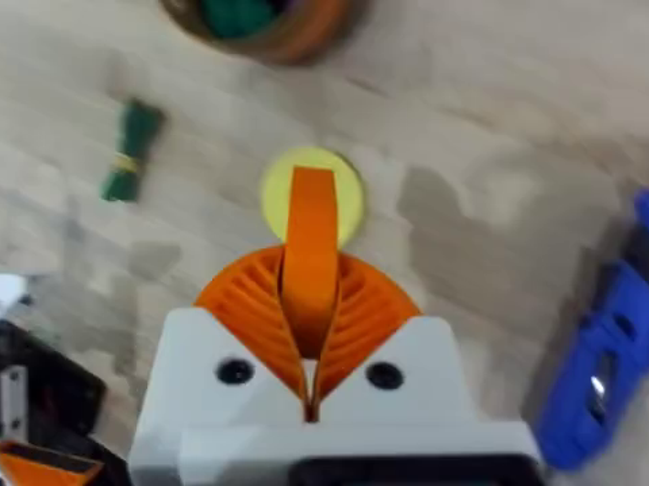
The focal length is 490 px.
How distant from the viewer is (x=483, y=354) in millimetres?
420

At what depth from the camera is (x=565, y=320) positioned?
0.401 m

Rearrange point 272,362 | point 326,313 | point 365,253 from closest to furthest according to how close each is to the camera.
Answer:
point 272,362
point 326,313
point 365,253

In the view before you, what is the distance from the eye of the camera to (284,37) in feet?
1.114

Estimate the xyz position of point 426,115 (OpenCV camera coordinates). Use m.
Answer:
(0.084, -0.106, 0.412)

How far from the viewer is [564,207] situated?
0.394 metres

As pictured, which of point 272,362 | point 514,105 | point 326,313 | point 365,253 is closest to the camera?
point 272,362

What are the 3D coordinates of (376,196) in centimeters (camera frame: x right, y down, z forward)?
(4.4, -4.0, 43.0)

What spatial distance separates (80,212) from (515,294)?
434mm

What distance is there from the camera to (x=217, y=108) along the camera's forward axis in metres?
0.460

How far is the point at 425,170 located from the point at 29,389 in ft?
1.617

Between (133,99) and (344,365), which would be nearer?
(344,365)

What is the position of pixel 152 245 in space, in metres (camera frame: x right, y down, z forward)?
(-0.177, 0.002, 0.496)

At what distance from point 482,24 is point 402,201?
0.151 meters

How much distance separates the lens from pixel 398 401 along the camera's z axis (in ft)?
0.435

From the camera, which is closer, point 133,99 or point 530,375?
point 530,375

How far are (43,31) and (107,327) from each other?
321 mm

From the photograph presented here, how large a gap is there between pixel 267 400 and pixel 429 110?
33.4 centimetres

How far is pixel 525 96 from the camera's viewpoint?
0.392m

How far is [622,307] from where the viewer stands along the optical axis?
35.6 centimetres

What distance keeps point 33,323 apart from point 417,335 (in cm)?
54.4

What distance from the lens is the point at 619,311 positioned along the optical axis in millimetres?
357

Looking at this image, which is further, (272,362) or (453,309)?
(453,309)
